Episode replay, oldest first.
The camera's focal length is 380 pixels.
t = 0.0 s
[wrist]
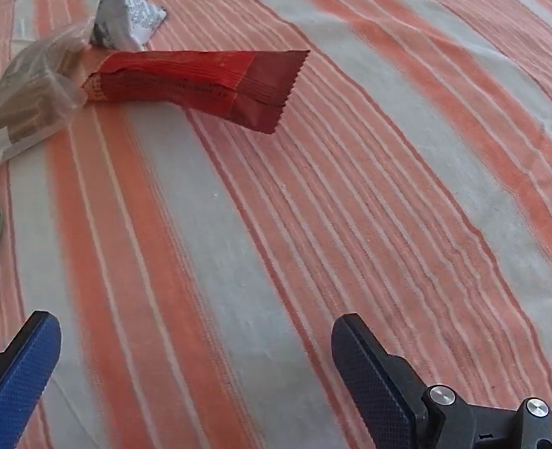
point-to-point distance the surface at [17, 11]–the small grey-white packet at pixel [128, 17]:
9 inches.
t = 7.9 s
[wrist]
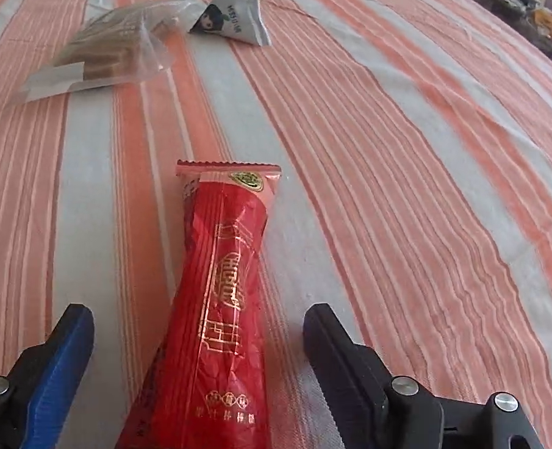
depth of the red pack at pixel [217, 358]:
3 inches.
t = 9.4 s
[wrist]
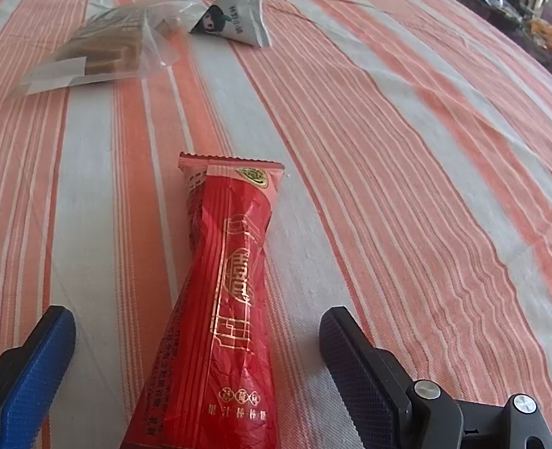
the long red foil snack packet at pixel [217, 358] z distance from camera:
3 inches.
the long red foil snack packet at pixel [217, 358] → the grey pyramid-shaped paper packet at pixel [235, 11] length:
9 inches.
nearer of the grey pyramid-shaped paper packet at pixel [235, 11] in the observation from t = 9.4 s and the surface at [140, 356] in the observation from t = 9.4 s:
The surface at [140, 356] in the observation from t = 9.4 s.
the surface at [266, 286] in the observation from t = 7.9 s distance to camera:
5 inches.
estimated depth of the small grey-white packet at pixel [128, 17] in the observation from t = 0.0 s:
7 inches.
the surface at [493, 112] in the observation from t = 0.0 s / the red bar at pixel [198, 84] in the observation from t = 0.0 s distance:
6 inches.
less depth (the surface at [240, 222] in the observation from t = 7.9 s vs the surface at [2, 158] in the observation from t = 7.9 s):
The surface at [240, 222] in the observation from t = 7.9 s.
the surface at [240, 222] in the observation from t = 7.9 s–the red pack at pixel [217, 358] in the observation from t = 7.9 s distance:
2 inches.
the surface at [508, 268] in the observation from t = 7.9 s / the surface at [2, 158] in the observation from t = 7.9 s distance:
10 inches.
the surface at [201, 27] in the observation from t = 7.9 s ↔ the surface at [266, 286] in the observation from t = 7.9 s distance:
8 inches.
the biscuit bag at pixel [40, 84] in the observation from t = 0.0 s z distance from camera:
6 inches.
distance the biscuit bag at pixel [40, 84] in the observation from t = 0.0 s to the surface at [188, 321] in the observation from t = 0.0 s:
6 inches.
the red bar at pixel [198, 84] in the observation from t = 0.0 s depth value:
6 inches.
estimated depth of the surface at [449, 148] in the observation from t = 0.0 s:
6 inches.
